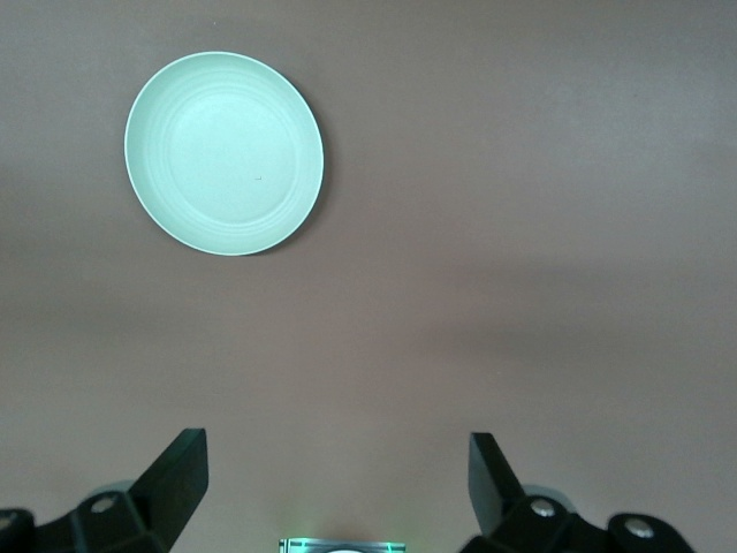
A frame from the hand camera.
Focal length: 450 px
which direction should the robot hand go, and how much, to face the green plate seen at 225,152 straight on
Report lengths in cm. left by 15.8 centimeters, up by 16.5 centimeters
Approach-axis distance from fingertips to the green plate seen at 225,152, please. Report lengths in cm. 38.4 centimeters
